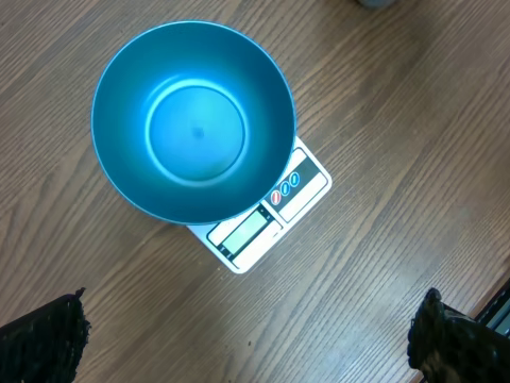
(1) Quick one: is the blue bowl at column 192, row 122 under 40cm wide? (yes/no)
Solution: yes
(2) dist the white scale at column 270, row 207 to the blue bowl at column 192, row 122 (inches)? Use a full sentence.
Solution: The actual distance between the white scale at column 270, row 207 and the blue bowl at column 192, row 122 is close to 4.8in.
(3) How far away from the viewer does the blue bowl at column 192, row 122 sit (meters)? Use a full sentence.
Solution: The camera is separated from the blue bowl at column 192, row 122 by 0.343m.
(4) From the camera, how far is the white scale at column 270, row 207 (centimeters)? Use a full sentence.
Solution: The white scale at column 270, row 207 sits 37.9cm from the camera.
